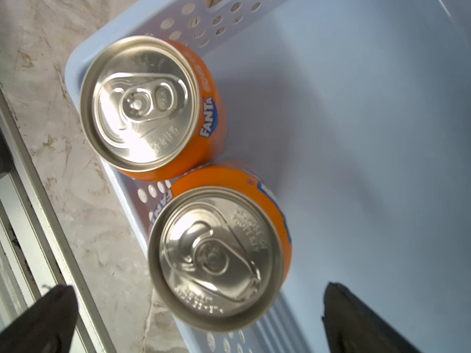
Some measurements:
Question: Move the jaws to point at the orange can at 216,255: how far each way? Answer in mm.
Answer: Right: 6 mm and up: 4 mm

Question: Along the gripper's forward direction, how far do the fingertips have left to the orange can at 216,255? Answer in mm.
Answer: 15 mm

